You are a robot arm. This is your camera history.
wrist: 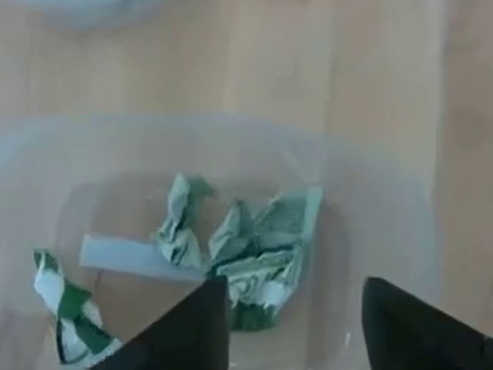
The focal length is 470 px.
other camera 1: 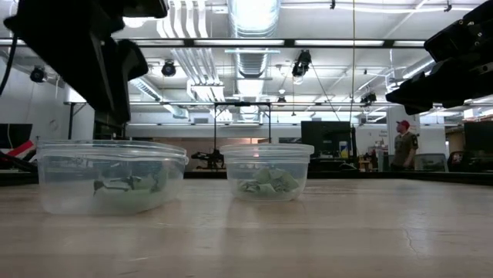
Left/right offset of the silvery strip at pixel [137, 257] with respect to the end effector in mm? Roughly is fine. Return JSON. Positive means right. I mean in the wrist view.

{"right_mm": -59}

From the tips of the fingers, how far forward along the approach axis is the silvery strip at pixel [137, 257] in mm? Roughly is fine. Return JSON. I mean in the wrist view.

{"answer_mm": 78}

